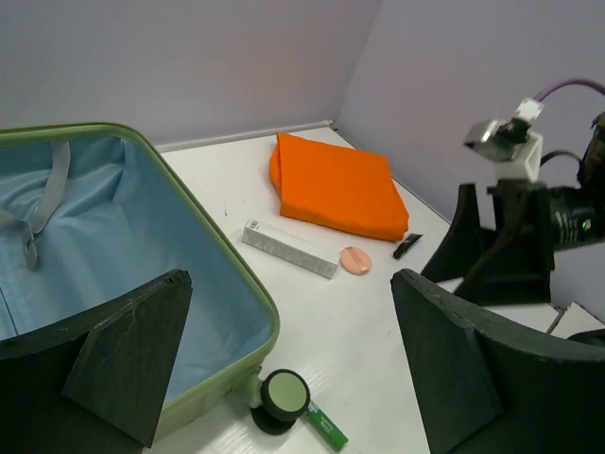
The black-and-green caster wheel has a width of 5.2 cm.
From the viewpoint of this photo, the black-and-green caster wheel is 40.5 cm away.
